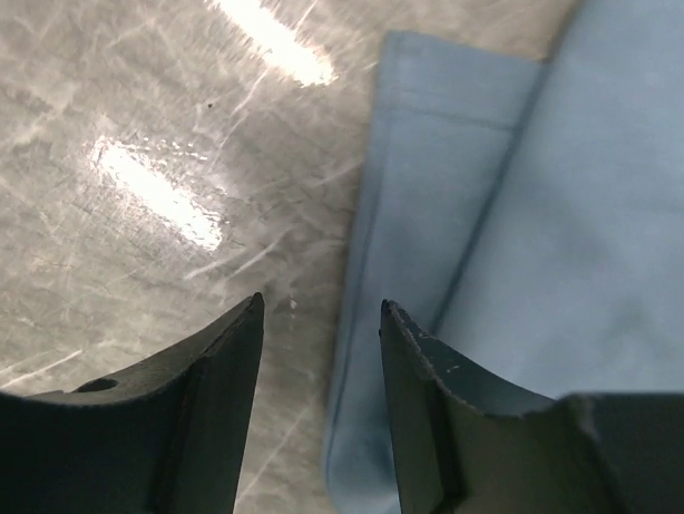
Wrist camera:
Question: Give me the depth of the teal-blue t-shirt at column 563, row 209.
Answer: 6.2 inches

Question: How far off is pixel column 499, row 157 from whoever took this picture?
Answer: 5.9 inches

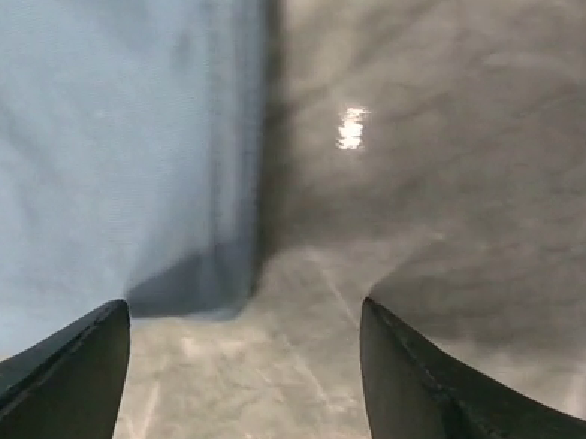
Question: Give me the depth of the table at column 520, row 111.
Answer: 4.5 inches

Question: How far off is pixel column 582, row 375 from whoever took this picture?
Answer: 5.5 inches

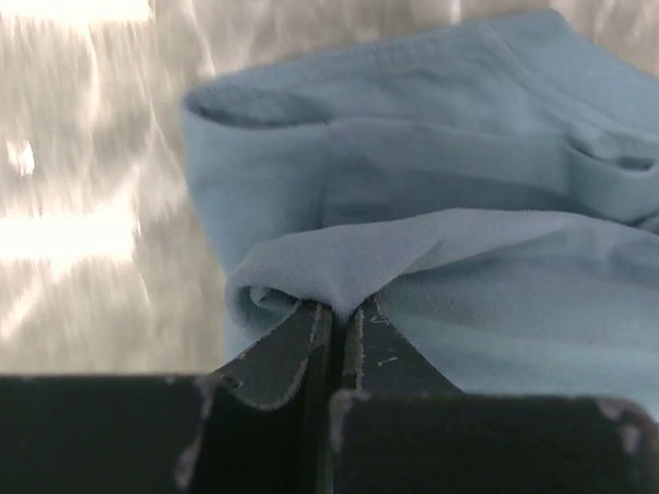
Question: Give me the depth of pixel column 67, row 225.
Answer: 7.4 inches

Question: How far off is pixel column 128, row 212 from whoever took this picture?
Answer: 7.5 inches

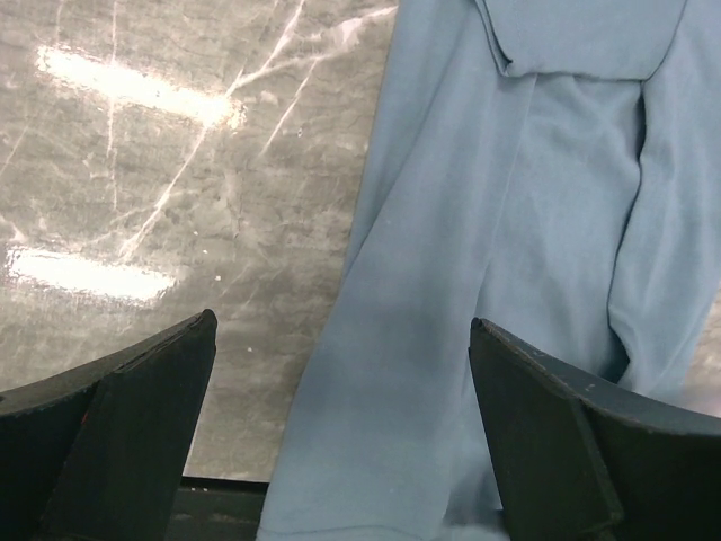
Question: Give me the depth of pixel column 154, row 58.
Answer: 8.3 inches

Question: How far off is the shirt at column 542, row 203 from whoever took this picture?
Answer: 11.1 inches

